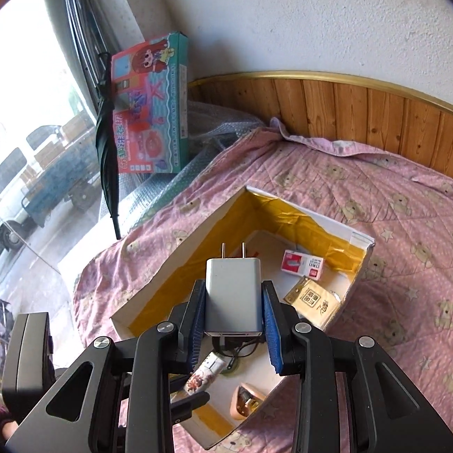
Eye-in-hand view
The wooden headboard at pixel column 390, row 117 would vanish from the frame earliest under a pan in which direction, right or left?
left
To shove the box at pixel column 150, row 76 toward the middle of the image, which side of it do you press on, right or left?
left
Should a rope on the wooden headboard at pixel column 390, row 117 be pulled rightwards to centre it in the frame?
no
